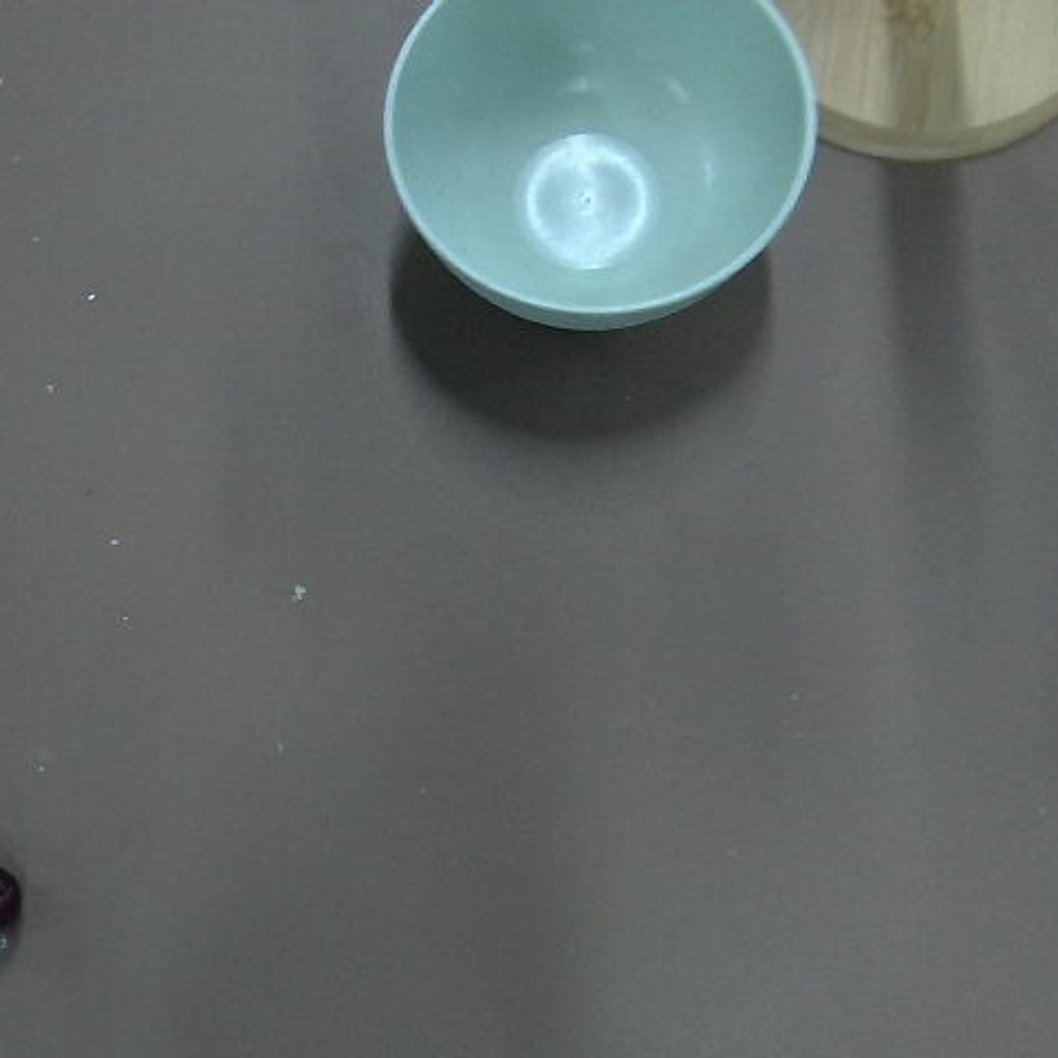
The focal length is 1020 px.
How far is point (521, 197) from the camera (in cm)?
36.5
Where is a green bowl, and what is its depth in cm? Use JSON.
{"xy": [598, 155], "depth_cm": 36.8}
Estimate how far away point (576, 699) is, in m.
0.342
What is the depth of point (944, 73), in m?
0.364
